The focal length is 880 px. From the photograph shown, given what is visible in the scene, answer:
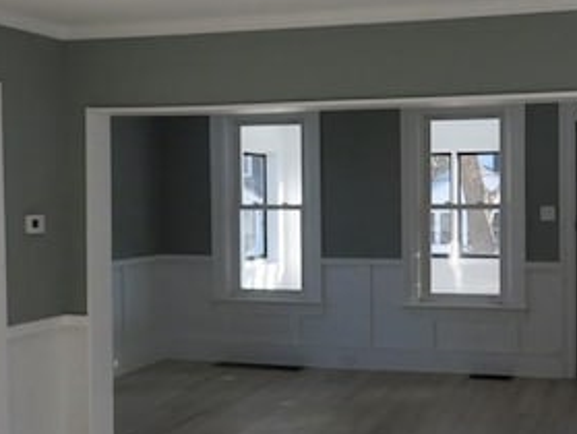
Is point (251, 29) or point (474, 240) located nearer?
point (251, 29)

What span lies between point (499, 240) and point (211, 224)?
2.61m

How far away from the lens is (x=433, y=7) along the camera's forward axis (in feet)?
11.8

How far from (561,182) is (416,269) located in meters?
1.43

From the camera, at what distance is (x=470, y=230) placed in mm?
7405

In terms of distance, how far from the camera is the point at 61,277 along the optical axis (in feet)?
14.0

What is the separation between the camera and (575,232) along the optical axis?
700 centimetres

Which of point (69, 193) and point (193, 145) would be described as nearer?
point (69, 193)

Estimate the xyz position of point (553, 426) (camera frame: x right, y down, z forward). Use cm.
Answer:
(175, 138, 569)

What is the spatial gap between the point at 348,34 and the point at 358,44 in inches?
2.6

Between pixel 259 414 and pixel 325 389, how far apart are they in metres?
0.88

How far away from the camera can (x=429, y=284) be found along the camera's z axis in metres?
7.56

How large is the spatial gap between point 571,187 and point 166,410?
3.62 m

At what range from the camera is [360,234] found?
7.69 metres

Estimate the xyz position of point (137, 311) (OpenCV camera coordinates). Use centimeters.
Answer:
(-135, 85, 811)

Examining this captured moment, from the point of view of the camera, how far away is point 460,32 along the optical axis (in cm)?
362

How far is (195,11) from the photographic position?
380 cm

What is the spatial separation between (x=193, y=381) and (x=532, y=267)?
2.95 metres

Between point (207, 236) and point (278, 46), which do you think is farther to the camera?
point (207, 236)

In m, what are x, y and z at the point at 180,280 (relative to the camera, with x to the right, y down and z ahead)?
(-0.99, 0.59, 8.29)

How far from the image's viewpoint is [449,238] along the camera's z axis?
748cm
